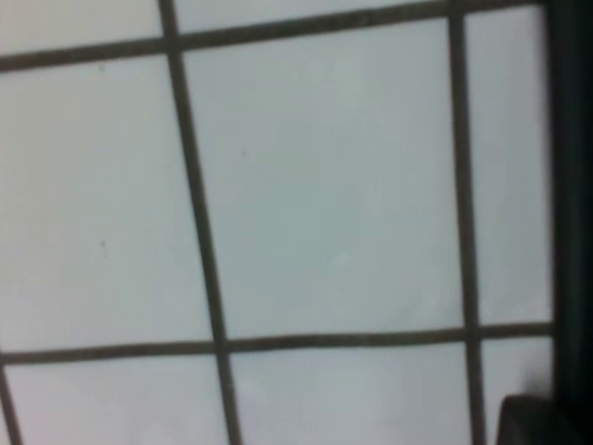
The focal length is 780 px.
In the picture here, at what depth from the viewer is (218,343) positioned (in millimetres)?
159

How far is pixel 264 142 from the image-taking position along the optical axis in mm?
146

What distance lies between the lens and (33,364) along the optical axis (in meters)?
0.167

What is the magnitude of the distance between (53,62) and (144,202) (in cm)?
3.1

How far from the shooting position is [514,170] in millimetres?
142

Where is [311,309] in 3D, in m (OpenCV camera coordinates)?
(0.003, 0.017, 0.154)

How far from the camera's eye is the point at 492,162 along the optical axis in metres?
0.142

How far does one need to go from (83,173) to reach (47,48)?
0.024m

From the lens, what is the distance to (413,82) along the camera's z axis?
0.139 m

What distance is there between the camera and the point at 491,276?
14.9cm

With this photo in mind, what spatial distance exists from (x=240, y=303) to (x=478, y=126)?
0.186ft

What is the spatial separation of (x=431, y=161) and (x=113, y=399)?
8.4cm

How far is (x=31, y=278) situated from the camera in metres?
0.162

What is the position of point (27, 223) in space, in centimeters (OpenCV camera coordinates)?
(-5.5, 0.0, 15.9)
